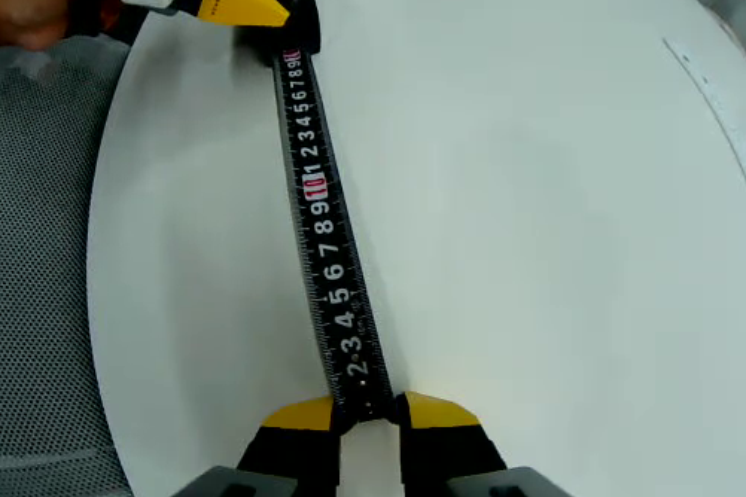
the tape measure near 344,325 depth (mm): 117
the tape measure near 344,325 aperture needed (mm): 22
